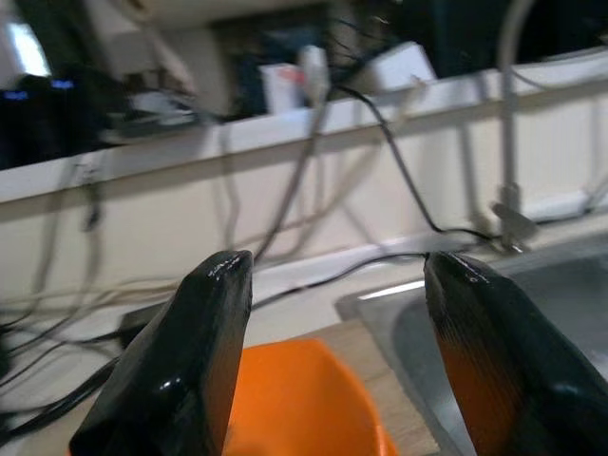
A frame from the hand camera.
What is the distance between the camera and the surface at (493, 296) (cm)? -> approximately 7.3 centimetres
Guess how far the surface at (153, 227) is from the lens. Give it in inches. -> approximately 19.8 inches
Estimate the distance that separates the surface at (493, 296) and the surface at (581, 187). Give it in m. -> approximately 0.640 metres
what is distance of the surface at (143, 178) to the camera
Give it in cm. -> approximately 48.7 centimetres
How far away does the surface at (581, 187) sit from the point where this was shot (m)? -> approximately 0.582 metres
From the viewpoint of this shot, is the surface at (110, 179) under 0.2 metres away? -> no
